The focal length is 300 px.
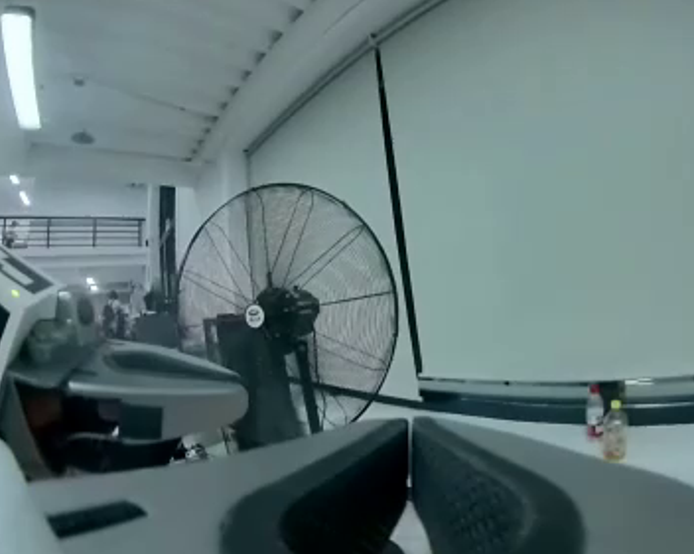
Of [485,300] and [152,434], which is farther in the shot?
[485,300]

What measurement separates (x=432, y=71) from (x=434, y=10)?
1.314 ft

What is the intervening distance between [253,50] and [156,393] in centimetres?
260.4

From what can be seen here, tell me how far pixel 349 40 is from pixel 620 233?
6.000 ft

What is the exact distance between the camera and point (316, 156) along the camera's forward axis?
198.0 cm

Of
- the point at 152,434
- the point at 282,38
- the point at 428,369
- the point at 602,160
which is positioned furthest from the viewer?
the point at 282,38

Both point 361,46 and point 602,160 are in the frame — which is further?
point 361,46

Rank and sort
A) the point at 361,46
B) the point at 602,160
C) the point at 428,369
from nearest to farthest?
the point at 602,160 → the point at 428,369 → the point at 361,46

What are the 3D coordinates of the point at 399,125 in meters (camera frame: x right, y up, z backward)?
(0.250, 0.789, -1.430)

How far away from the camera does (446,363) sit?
129.9 centimetres

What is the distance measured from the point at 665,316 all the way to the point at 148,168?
4574 millimetres

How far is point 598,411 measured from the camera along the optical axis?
0.788 metres

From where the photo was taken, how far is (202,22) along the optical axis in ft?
5.264

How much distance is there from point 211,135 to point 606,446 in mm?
3779

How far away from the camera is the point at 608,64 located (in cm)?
69.2

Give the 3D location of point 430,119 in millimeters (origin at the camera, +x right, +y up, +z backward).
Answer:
(380, 762, -1291)

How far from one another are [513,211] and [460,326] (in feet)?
1.779

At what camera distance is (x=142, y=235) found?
695.8 cm

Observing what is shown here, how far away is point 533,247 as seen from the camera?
0.987m

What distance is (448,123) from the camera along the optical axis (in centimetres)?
122.2

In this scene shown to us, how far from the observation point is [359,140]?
1.654 m

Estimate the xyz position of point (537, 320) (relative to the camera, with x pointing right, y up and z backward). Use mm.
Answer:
(719, -171, -988)

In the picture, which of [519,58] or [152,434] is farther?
[519,58]
